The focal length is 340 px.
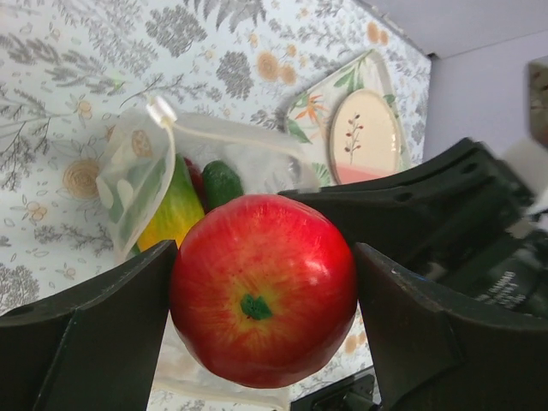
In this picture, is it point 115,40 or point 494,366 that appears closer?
point 494,366

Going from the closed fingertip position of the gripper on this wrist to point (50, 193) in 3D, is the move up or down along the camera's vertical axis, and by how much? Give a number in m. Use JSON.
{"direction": "up", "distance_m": 0.032}

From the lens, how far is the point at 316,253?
0.382 feet

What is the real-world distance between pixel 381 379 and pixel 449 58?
0.926m

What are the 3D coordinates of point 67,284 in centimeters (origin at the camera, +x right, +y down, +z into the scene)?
(-19.8, 7.5, 32.9)

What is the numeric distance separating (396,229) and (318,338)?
0.320ft

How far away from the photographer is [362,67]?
2.023 ft

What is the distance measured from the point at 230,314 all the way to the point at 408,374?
5.6cm

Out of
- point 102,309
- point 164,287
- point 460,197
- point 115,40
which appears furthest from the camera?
point 115,40

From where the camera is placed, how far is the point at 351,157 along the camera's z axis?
59.5 cm

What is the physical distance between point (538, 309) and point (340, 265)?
129 mm

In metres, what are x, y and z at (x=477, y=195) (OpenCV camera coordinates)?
(0.098, -0.006, 0.156)

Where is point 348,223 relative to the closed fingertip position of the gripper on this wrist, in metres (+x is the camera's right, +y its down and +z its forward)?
(0.049, -0.009, 0.047)

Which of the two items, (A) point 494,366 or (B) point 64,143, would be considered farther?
(B) point 64,143

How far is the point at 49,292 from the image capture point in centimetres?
32.0

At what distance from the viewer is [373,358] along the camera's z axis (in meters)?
0.120

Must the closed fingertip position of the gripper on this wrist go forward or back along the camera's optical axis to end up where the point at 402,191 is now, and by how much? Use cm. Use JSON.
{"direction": "forward", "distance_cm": 3.2}

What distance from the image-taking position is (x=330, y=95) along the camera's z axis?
56.2 cm

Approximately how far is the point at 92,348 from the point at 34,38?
0.334 metres

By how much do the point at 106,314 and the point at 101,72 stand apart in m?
0.326

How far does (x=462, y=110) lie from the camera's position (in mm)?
790

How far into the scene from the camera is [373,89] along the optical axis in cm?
64.3

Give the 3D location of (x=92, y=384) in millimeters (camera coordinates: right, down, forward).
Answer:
(-41, 42, 78)

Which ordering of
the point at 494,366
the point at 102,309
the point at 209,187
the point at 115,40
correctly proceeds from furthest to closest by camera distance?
1. the point at 115,40
2. the point at 209,187
3. the point at 102,309
4. the point at 494,366

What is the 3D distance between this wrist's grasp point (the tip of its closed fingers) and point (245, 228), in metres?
0.033

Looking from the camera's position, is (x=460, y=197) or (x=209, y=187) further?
(x=209, y=187)

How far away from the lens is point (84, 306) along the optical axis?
0.252ft
